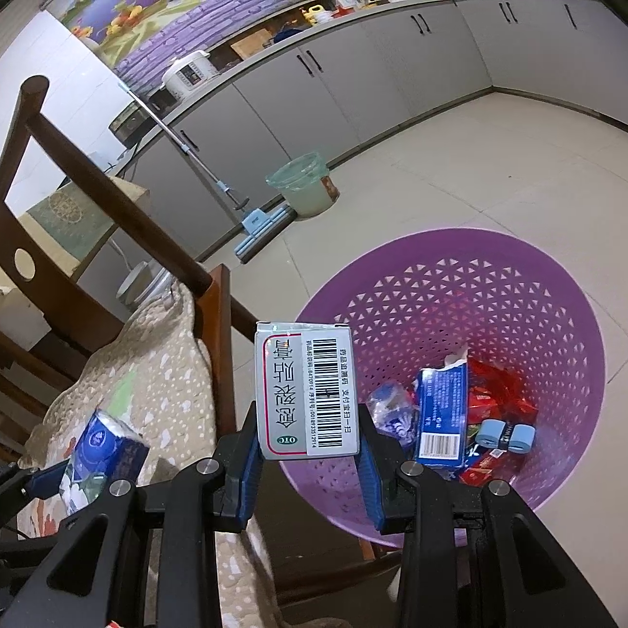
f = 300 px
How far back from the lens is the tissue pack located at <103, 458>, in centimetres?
About 13 cm.
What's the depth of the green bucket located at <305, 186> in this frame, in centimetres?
About 110 cm.
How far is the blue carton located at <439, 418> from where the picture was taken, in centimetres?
About 25 cm.
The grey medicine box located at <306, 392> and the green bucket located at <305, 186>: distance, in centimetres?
About 117 cm.
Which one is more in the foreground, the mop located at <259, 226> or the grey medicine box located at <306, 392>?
The grey medicine box.
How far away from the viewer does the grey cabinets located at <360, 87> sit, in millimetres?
About 1127 mm.
